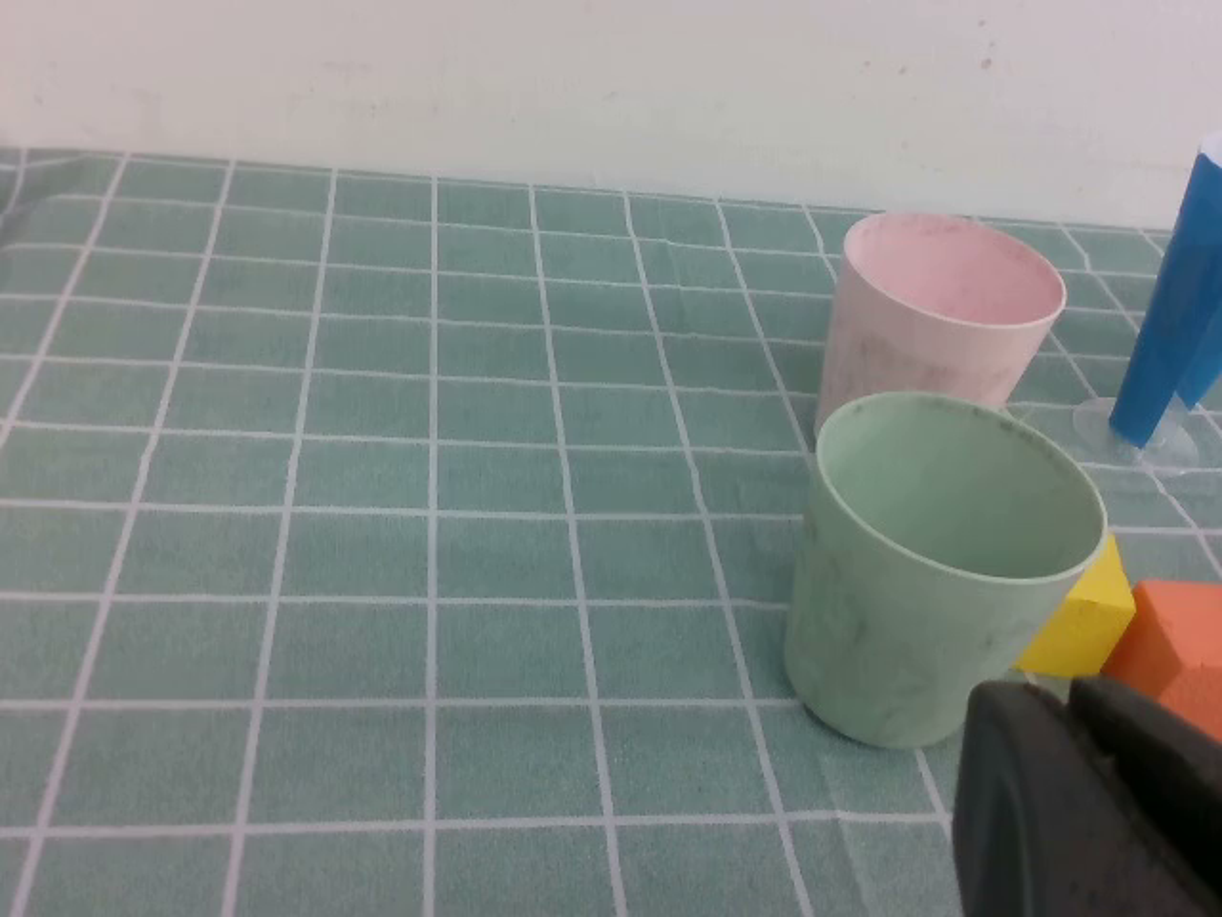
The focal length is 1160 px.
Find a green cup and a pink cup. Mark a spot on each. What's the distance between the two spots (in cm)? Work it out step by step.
Green cup: pixel (934, 574), depth ~ 30.0 cm
Pink cup: pixel (938, 327), depth ~ 40.2 cm
Offset across the image ~ 8.2 cm
Depth offset = 40.2 - 30.0 = 10.2 cm
Distance = sqrt(offset across the image**2 + depth offset**2) = sqrt(8.2**2 + 10.2**2) = 13.1 cm
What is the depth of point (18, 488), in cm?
39.7
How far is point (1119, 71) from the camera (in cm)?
63.6
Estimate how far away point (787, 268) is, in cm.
59.9
